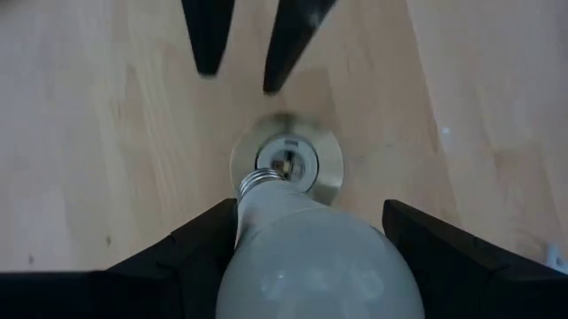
Taking 490 mm as the threshold, is the socket at pixel (286, 166) beyond it from the camera? Answer yes or no.
no

What's the distance from my viewpoint to the white pear-shaped lightbulb at pixel (310, 260)? Use a full sentence.
The camera sees the white pear-shaped lightbulb at pixel (310, 260) at a depth of 67 mm.

Judging from the image, how far is the white pear-shaped lightbulb at pixel (310, 260) from pixel (485, 188)? Use a full sentence.
The actual distance between the white pear-shaped lightbulb at pixel (310, 260) and pixel (485, 188) is close to 243 mm.

what depth is pixel (528, 202) at
Use a full sentence.
The camera sees pixel (528, 202) at a depth of 243 mm.

What distance separates pixel (72, 28) from the camera? Use a full sentence.
The estimated depth of pixel (72, 28) from the camera is 259 mm.

Please tell me the depth of pixel (550, 166) as seen from the camera. Use a full sentence.
In this image, the depth of pixel (550, 166) is roughly 246 mm.

